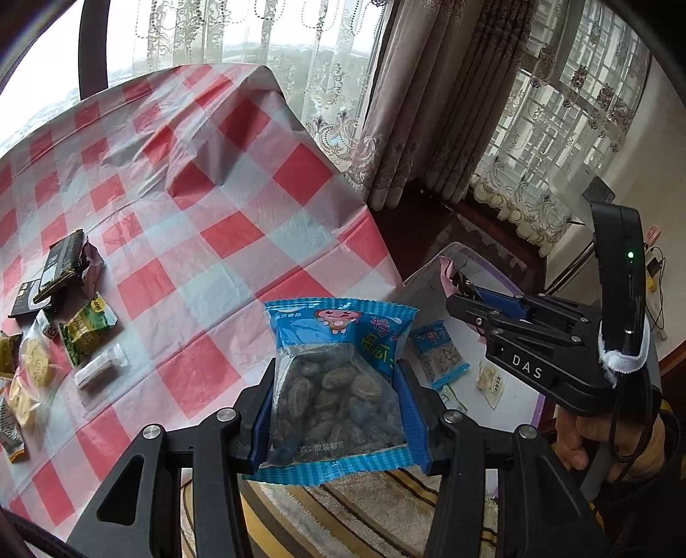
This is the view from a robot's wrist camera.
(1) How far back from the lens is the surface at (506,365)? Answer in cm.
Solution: The surface at (506,365) sits about 12.6 centimetres away.
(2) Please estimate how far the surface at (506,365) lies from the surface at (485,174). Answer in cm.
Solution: roughly 172.7 centimetres
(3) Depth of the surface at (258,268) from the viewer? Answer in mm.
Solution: Its depth is about 253 millimetres.
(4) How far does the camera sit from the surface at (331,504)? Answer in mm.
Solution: Estimated at 116 millimetres.
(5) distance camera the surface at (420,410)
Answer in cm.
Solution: 7.9 centimetres or so.
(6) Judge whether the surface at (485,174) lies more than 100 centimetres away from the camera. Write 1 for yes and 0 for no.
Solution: 1
